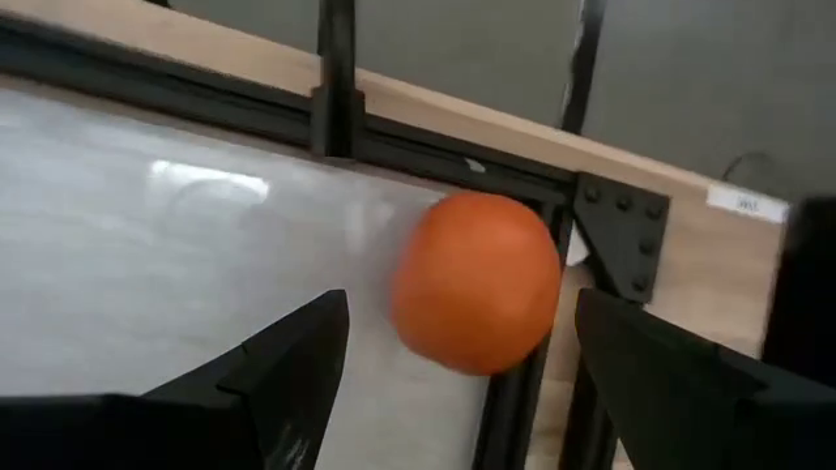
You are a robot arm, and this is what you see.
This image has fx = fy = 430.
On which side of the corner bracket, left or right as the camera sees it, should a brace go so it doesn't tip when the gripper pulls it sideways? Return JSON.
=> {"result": "left"}
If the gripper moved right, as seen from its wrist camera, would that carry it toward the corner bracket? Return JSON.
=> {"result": "yes"}
